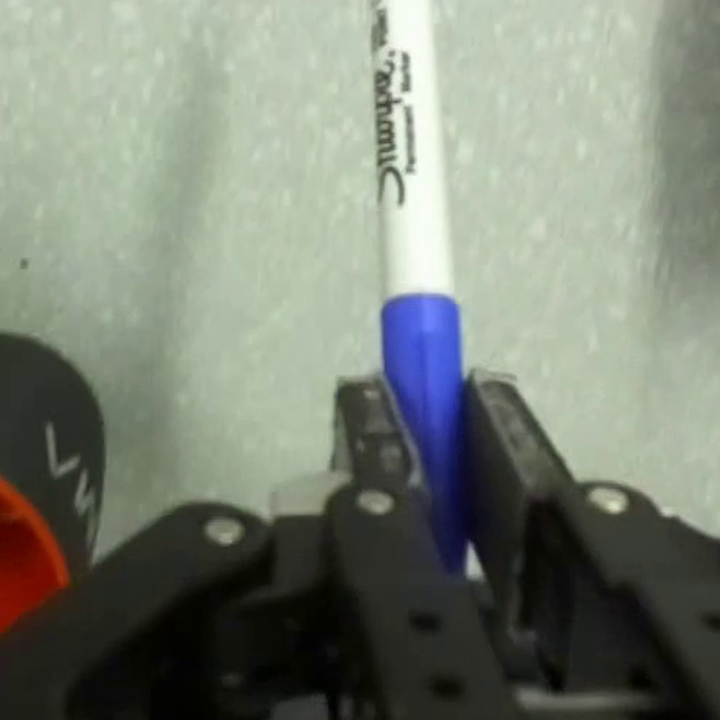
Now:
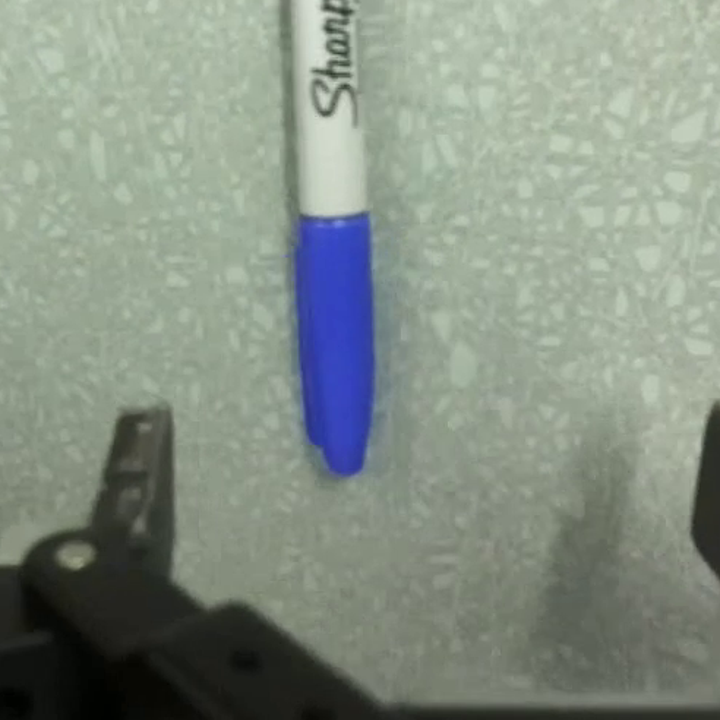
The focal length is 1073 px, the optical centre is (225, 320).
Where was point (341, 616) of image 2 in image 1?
hidden
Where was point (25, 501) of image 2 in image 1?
[165, 298]
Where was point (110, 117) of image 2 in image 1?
[218, 13]
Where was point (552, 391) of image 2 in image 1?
[527, 159]
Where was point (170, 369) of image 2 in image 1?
[269, 185]
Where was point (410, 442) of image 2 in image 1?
hidden
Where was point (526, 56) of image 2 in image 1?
out of view
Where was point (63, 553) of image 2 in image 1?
on the gripper
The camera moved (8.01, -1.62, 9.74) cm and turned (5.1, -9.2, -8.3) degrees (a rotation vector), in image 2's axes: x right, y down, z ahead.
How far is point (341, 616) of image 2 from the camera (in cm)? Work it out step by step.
Match in image 1: hidden, so can't triangulate
Estimated depth ~ 22.9 cm
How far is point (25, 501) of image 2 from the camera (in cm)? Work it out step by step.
Match in image 1: (165, 298)
Lens distortion: small
With the camera's turn undone = (165, 298) rotated by (-5.1, 9.2, 8.3) degrees = (334, 398)
Disparity in x = 334 - 25 = 309 px
Pixels from centre = 334 - 225 = 109 px
Depth = (focal length * move right - pixels from centre * move ahead) / disparity = (1073 * 8.01 - 109 * 9.74) / 309 = (8594.73 - 1061.66) / 309 = 7533.07 / 309 = 24.4 cm
